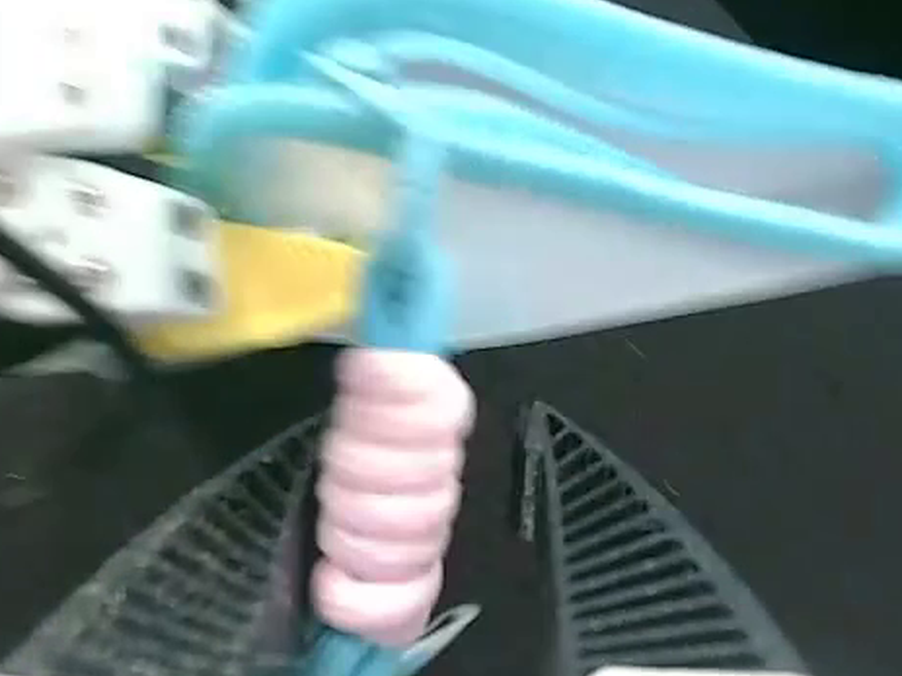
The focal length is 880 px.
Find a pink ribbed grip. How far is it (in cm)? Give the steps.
Pixel: (392, 449)
Opposite edges: (318, 486), (456, 507)
Span in the image = sqrt((456 - 318)^2 + (507 - 486)^2) = 140 px
Actual span ≈ 1.9 cm
Distance = focal length * actual span / span in the image = 880 * 1.9 / 140 = 11.9 cm
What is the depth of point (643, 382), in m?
0.350
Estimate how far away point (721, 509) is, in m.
0.333
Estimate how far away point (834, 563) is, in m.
0.338
